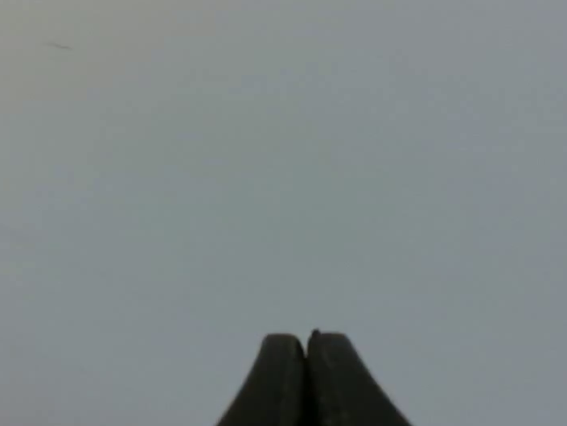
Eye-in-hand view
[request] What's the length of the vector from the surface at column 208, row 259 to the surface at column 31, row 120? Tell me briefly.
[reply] I'd say 14.0 centimetres.
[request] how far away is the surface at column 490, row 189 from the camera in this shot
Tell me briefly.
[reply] 43.2 centimetres.
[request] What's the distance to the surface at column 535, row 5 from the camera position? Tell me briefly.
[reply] Maybe 40.1 centimetres.
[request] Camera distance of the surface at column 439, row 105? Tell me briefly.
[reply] Depth: 42.3 centimetres.
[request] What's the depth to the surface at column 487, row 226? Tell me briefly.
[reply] Maybe 44.0 centimetres.
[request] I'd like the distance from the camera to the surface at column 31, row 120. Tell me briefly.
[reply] 45.3 centimetres from the camera.
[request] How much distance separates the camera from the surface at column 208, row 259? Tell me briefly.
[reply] 46.6 centimetres.
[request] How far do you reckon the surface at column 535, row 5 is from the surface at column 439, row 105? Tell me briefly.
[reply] The distance is about 7.4 centimetres.
